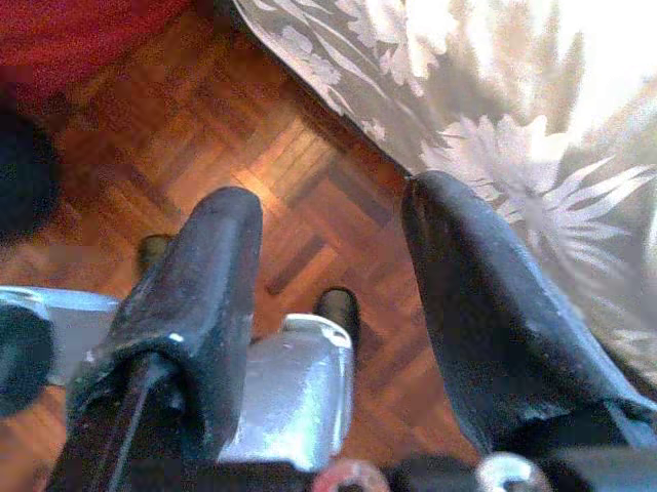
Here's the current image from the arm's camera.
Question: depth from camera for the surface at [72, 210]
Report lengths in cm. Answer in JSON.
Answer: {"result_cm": 68.1}

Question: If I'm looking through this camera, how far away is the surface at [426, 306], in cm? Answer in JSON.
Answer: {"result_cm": 8.7}

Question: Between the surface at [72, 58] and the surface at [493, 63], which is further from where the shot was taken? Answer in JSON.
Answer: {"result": "surface at [72, 58]"}

